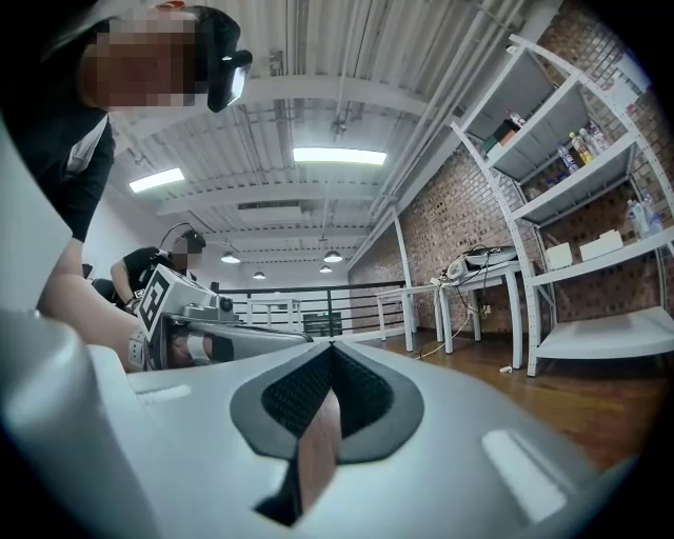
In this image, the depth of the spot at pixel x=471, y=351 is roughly 3.6 feet.
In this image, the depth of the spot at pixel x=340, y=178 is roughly 8.5 feet.
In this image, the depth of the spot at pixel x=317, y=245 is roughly 14.6 feet.
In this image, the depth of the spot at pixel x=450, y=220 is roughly 5.8 feet.
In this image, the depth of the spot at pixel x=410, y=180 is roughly 8.1 feet.
